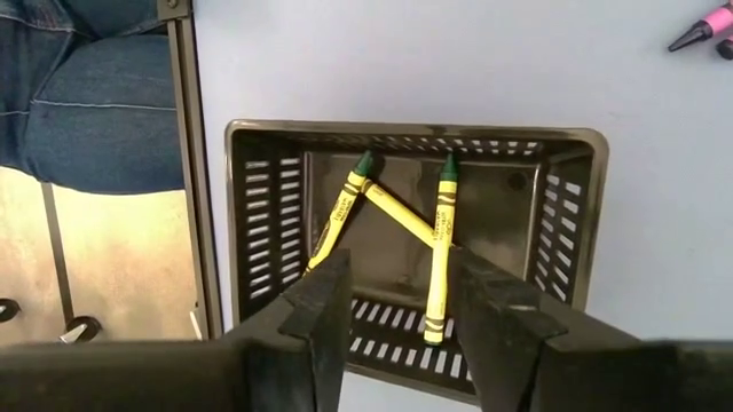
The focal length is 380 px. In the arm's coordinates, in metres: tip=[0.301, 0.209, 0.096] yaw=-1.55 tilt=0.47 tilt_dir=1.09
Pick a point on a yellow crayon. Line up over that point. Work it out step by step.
Yellow crayon: at (449, 175)
Spot straight below the gripper: (453, 221)
Error right in the image ≈ -0.004 m
Error up in the image ≈ 0.022 m
Image right, in the arm's axes = (cos(yaw), sin(yaw)) = (cos(-1.55), sin(-1.55)) = (0.021, -1.000)
Image up, in the arm's axes = (-sin(yaw), cos(yaw)) = (1.000, 0.021)
Move = error right · image right + error up · image up = -0.004 · (0.021, -1.000) + 0.022 · (1.000, 0.021) = (0.022, 0.004) m
New position = tip + move = (0.301, 0.209) + (0.022, 0.004) = (0.323, 0.213) m
Distance to move = √(0.022² + 0.004²) = 0.022 m
Lined up already (within 0.02 m)? 0.022 ≥ 0.02, so no
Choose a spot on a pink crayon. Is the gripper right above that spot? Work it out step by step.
Pink crayon: at (716, 22)
Spot straight below the gripper: (453, 221)
Error right in the image ≈ 0.094 m
Error up in the image ≈ 0.082 m
Image right, in the arm's axes = (cos(yaw), sin(yaw)) = (cos(-1.55), sin(-1.55)) = (0.021, -1.000)
Image up, in the arm's axes = (-sin(yaw), cos(yaw)) = (1.000, 0.021)
Move = error right · image right + error up · image up = 0.094 · (0.021, -1.000) + 0.082 · (1.000, 0.021) = (0.084, -0.092) m
New position = tip + move = (0.301, 0.209) + (0.084, -0.092) = (0.385, 0.117) m
Distance to move = √(0.084² + (-0.092)²) = 0.125 m
Lined up (within 0.02 m)? 0.125 ≥ 0.02, so no
